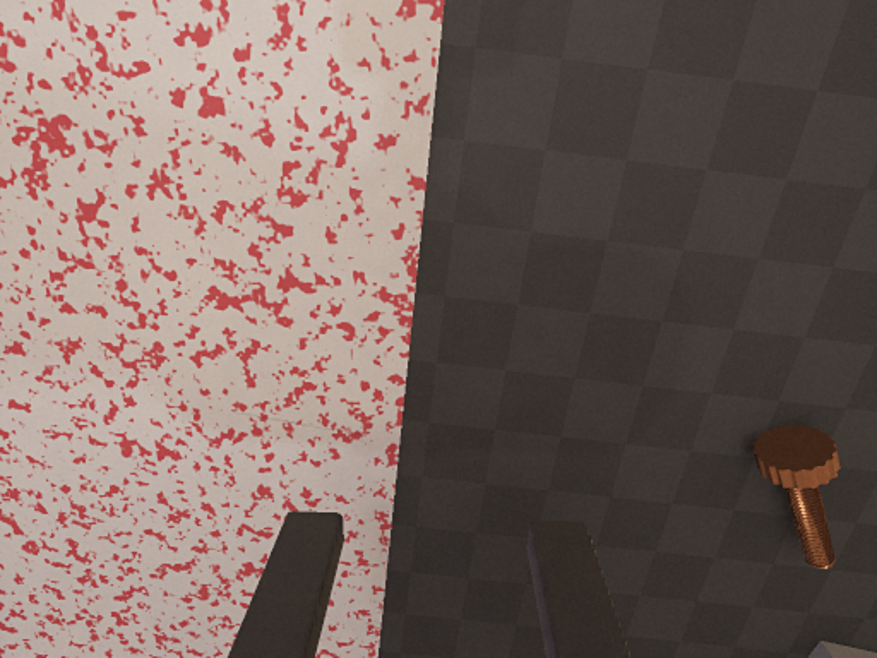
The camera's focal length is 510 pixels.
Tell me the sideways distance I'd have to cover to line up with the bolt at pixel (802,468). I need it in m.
0.094 metres to the right, more or less.
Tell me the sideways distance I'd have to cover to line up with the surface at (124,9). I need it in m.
0.070 metres to the left, more or less.
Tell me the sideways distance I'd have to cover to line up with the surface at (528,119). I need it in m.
0.021 metres to the right, more or less.
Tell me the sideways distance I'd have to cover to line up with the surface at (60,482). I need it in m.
0.120 metres to the left, more or less.
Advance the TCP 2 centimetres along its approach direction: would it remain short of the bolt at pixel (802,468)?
Yes
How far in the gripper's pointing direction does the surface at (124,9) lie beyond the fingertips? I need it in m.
Around 0.050 metres forward.
